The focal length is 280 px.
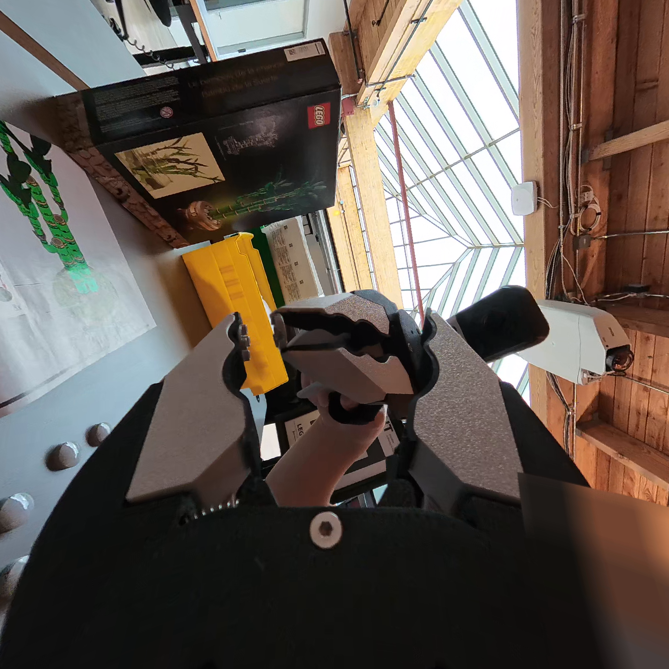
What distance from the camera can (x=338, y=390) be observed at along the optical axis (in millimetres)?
140

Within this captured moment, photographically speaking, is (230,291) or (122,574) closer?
(122,574)

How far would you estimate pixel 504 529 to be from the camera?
54 millimetres

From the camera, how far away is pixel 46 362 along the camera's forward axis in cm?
17.7

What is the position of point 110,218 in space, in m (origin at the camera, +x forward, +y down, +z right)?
(0.293, -0.121, -0.234)

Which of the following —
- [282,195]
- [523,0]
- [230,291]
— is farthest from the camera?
[523,0]

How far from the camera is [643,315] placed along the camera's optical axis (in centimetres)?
210.1

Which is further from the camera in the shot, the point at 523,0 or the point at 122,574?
the point at 523,0

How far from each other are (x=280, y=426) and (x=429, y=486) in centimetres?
72.6

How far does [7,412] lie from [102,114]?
0.887 ft

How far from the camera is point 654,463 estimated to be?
91.72 inches

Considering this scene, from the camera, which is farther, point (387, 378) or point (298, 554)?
point (387, 378)

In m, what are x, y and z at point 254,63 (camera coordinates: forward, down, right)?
(0.271, -0.261, -0.077)

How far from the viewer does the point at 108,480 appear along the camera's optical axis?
0.203 feet

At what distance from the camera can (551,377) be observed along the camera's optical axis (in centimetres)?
264.1

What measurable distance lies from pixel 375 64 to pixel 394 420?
20.623 ft

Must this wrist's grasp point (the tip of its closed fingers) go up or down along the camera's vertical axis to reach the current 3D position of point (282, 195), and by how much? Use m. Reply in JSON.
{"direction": "up", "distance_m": 0.180}

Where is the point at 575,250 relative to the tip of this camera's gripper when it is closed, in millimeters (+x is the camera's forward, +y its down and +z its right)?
(2184, -683, 2004)

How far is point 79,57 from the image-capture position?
32.2 centimetres

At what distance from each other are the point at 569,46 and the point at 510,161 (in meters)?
3.402

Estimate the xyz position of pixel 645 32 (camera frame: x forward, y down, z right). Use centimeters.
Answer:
(180.6, -194.5, 199.9)

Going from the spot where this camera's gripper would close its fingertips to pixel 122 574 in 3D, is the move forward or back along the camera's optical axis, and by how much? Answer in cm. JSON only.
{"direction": "back", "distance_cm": 10.7}

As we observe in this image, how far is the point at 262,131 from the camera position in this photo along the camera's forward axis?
0.291 meters

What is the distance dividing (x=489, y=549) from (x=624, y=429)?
385.5cm

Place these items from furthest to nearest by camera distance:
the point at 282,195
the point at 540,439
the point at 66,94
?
1. the point at 282,195
2. the point at 66,94
3. the point at 540,439

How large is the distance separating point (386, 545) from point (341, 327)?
0.121m

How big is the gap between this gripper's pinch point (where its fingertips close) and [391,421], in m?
0.606
